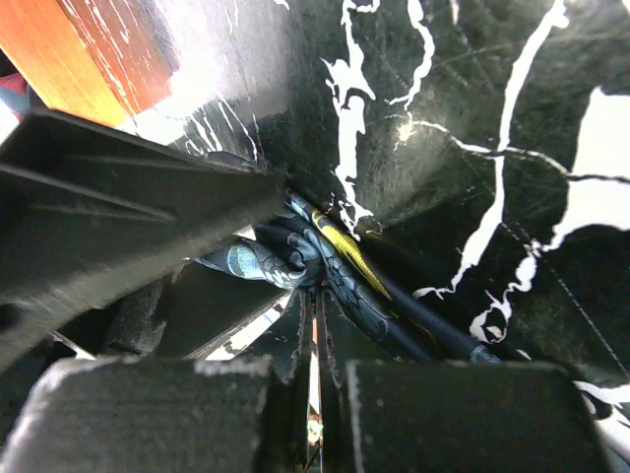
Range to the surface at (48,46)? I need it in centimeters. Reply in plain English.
Roughly 28.1 cm from the viewpoint.
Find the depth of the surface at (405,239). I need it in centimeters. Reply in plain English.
Estimated at 9.3 cm.
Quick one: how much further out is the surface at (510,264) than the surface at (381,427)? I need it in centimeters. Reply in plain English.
About 3.4 cm.
